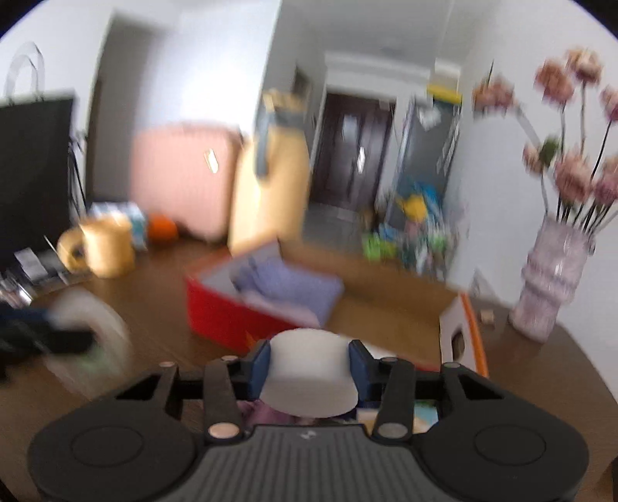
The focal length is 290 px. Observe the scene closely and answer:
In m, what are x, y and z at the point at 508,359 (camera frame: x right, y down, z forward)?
(0.324, 0.131, 0.376)

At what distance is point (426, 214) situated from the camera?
7.717 feet

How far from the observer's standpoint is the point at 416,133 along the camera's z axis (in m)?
2.545

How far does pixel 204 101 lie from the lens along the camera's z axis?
2.503 meters

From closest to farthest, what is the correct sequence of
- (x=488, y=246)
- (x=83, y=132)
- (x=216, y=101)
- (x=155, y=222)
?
(x=155, y=222), (x=488, y=246), (x=83, y=132), (x=216, y=101)

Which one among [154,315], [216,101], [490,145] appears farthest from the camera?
[216,101]

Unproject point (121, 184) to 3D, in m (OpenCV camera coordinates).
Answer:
(-2.590, -1.302, 3.179)

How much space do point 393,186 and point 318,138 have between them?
2184mm

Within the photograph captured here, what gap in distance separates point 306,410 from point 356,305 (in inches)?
12.97

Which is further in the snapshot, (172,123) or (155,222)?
(172,123)

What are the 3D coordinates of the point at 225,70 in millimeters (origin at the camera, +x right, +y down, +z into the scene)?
(-879, -2174, 2314)

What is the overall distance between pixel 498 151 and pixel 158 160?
1.724m

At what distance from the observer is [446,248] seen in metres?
1.903

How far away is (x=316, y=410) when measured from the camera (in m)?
0.134

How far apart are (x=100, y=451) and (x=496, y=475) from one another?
0.076 meters

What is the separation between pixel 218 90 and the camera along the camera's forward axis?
2.421m

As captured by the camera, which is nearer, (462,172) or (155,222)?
(155,222)

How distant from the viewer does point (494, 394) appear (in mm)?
66

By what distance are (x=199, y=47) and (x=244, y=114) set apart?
1.149m

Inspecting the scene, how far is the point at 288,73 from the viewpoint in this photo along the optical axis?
274.1 cm

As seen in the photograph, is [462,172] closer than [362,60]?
Yes

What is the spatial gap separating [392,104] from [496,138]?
3.149 meters

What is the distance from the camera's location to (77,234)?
1.159 ft
